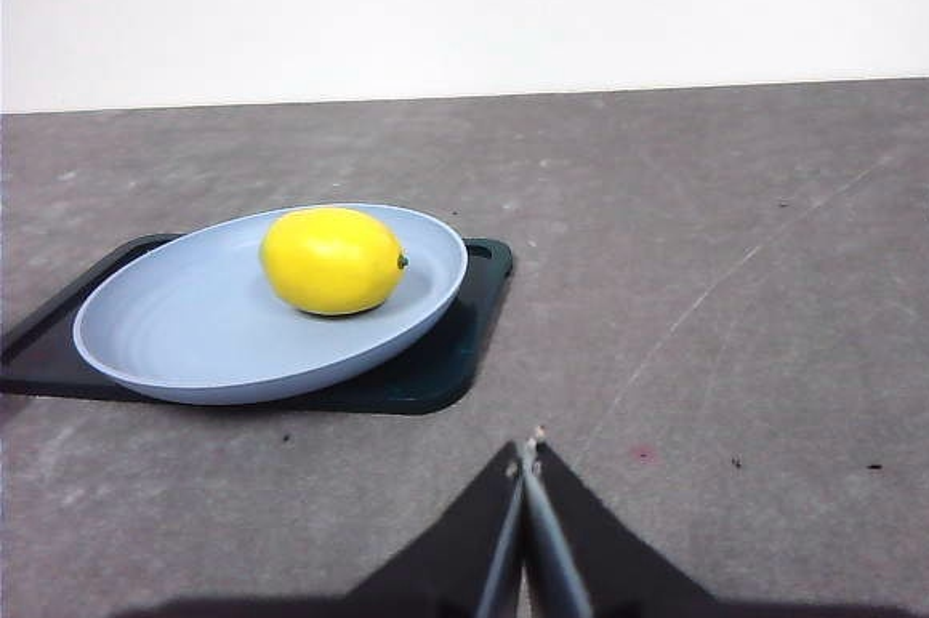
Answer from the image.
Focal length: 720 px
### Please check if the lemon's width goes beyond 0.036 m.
yes

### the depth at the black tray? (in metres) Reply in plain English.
That's 0.352 m.

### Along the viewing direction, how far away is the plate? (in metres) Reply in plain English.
Around 0.394 m.

